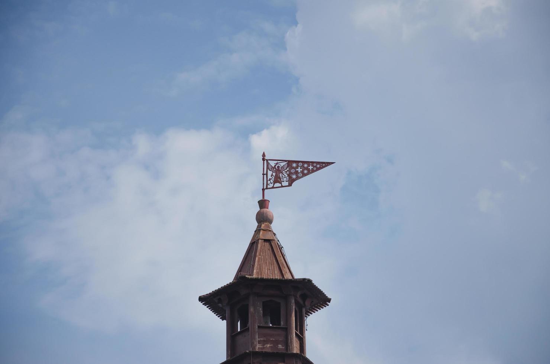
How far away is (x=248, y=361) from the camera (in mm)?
35000

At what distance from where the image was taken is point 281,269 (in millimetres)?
37562

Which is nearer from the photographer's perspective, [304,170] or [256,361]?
[256,361]

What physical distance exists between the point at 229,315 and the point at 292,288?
3.17m

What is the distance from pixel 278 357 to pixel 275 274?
3.92 metres

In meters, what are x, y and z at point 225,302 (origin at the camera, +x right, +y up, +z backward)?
(-2.28, -5.52, -37.62)

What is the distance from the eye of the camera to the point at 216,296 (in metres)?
38.0

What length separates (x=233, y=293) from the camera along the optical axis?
1476 inches

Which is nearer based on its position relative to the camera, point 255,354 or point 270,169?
point 255,354

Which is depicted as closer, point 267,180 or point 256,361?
point 256,361

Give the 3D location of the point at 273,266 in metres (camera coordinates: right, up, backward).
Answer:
(-0.06, -3.85, -37.72)

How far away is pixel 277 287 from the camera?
37.0 m

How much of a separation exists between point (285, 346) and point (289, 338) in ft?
1.28

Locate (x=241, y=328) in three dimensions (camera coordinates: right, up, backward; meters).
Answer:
(-1.48, -6.55, -36.78)

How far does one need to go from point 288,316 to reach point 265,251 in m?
3.60

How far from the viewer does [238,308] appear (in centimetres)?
3753

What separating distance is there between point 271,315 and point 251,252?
10.3ft

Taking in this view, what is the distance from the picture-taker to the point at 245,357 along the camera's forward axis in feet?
115

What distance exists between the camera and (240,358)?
35.4 m

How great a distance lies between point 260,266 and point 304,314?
308 cm

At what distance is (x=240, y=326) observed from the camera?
124 ft
